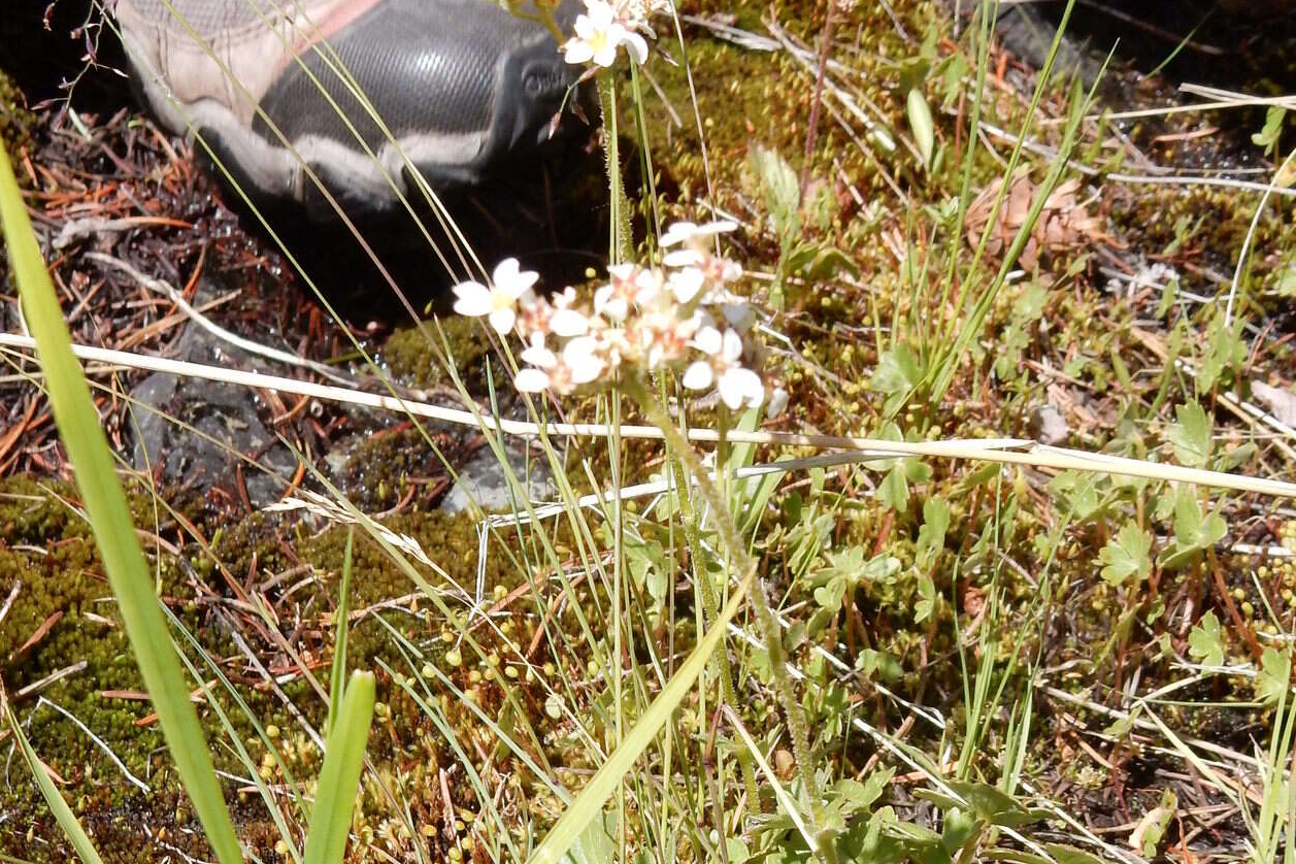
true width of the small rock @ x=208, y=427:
4.2 cm
